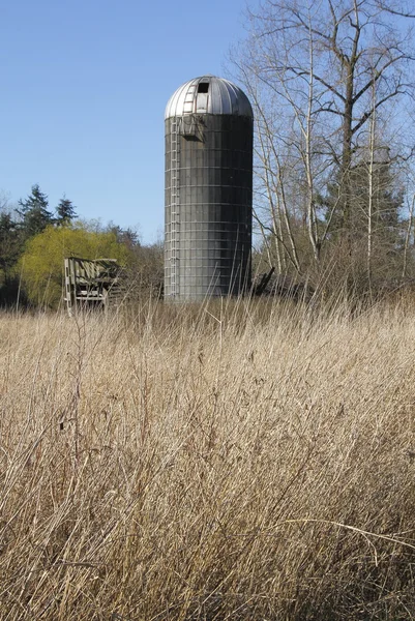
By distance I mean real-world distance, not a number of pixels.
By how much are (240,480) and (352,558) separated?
695 mm

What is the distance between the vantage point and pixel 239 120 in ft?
51.8

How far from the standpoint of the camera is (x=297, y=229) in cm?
2712

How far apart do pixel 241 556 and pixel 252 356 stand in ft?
5.72

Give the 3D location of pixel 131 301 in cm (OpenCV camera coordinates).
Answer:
(-119, -14, 1302)

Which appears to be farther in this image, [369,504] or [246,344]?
[246,344]

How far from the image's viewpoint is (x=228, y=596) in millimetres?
3123

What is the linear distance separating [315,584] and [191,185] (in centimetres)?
1265

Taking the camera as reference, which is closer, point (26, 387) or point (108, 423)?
point (108, 423)

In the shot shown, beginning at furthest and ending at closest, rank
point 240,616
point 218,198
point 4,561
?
point 218,198 → point 240,616 → point 4,561

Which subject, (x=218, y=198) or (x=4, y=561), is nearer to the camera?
(x=4, y=561)

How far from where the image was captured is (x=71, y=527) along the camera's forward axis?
9.86 feet

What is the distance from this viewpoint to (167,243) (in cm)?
1642

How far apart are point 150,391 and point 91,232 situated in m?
47.9

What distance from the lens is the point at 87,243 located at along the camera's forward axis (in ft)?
147

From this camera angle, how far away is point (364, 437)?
4.37 meters

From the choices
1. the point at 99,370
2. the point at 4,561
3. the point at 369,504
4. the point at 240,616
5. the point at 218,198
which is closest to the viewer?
the point at 4,561

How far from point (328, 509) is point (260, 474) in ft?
1.55

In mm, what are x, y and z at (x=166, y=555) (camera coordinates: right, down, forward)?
(-151, 891, 3021)

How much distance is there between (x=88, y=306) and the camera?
16.2 meters

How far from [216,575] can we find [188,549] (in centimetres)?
20

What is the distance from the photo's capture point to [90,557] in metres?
2.72

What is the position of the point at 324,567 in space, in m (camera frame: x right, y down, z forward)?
(0.53, 1.16, 3.75)
